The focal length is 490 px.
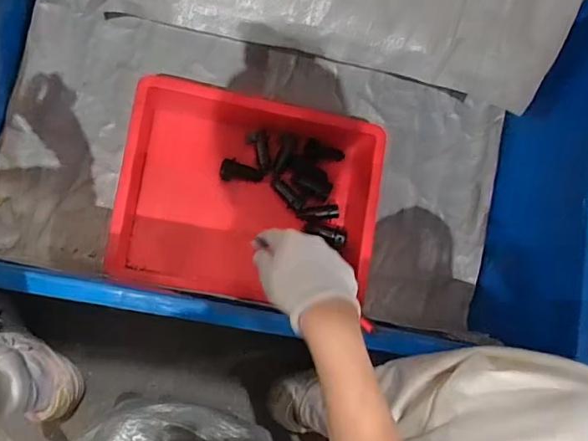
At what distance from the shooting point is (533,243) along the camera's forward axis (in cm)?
72.3

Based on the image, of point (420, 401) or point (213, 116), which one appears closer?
point (420, 401)

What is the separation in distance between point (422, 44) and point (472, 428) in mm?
486

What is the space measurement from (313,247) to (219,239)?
0.312 meters

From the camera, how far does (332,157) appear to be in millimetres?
761

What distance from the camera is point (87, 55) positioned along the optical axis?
2.307ft

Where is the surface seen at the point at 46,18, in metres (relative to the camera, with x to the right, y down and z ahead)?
(-0.350, -0.282, 0.675)

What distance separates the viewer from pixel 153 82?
64.8 centimetres

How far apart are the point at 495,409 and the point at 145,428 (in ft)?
1.171

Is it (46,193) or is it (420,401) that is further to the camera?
(46,193)

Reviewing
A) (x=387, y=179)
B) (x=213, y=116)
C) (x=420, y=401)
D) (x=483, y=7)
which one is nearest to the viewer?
(x=420, y=401)

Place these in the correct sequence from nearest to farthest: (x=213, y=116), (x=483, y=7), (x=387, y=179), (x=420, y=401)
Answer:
(x=420, y=401) → (x=483, y=7) → (x=213, y=116) → (x=387, y=179)

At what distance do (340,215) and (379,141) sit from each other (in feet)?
0.422

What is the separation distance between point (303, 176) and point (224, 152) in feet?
0.400

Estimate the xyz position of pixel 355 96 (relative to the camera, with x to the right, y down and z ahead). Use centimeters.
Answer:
(9.3, -19.5, 80.0)

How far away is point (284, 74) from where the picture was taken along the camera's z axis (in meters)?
0.767

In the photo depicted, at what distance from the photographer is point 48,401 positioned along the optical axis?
556mm

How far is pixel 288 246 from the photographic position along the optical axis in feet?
1.413

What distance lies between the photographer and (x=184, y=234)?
0.705 metres

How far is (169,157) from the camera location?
698 mm

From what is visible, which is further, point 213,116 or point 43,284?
point 213,116

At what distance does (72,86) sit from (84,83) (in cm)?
1.7

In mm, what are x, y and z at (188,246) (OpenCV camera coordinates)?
(-157, 39, 706)
